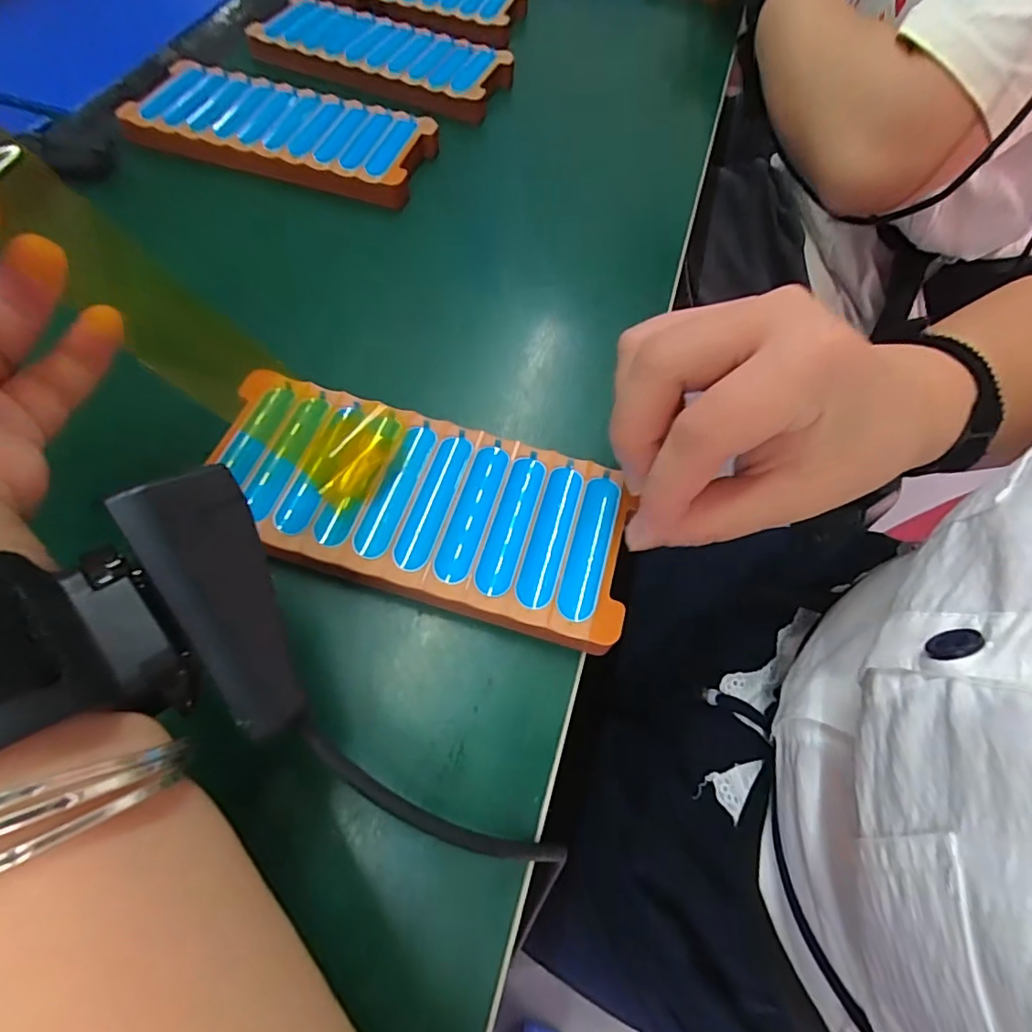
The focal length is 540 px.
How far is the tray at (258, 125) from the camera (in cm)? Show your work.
Edge pixels: (125, 103), (414, 171)
Physical size: about 18.3 cm
Size in the image = sqrt((414 - 125)^2 + (171 - 103)^2) = 297 px
Distance = focal length * physical size / size in the image = 540 * 18.3 / 297 = 33.3 cm
